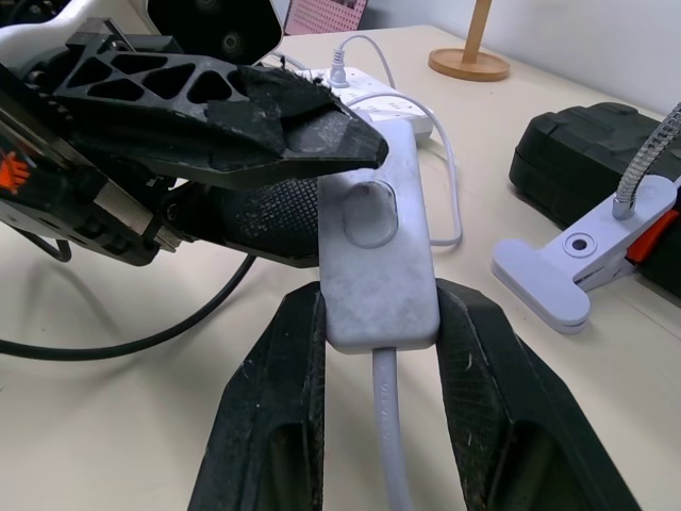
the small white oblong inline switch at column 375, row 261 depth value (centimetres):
9.3
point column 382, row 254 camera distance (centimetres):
9.4
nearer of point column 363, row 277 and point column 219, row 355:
point column 363, row 277
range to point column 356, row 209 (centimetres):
9.5
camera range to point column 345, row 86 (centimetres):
46.6
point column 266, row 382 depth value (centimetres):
6.5
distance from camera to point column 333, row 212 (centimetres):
9.7
